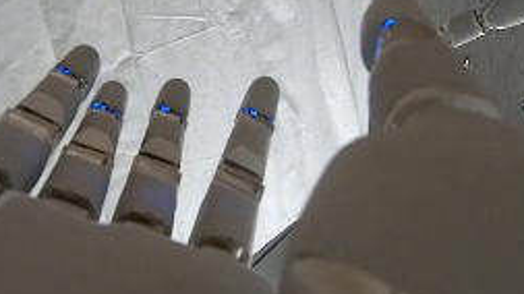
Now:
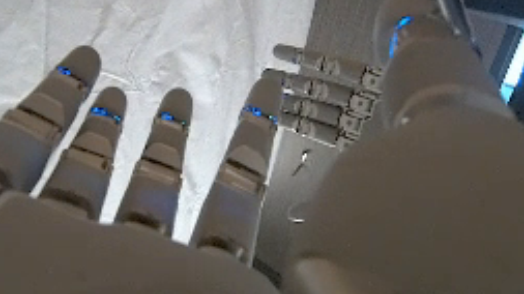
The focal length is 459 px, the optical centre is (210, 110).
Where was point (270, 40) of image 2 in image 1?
out of view
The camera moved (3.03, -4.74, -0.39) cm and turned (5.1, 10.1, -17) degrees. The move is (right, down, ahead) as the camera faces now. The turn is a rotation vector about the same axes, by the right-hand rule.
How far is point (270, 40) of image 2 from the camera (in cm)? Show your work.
In image 1: out of view, so can't triangulate
Estimated depth ≈ 111.2 cm
